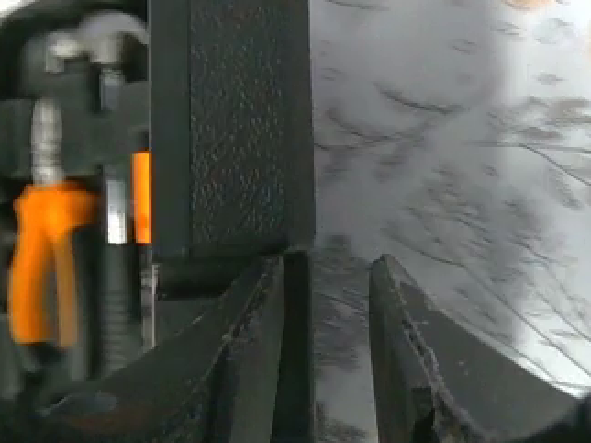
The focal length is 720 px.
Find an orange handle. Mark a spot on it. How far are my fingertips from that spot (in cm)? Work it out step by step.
Where the fingertips would meet: pixel (324, 267), depth ≈ 14.9 cm
Orange handle: pixel (54, 210), depth ≈ 33.6 cm
Forward = object depth - fingertip depth = 33.6 - 14.9 = 18.7 cm
Right of the fingertips ≈ -12.8 cm
Down from the fingertips ≈ -0.3 cm
Straight-line distance = sqrt(forward^2 + right^2 + down^2) = sqrt(18.7^2 + (-12.8)^2 + (-0.3)^2) = 22.7 cm
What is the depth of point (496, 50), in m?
0.245
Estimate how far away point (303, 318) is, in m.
0.149
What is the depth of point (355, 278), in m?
0.277
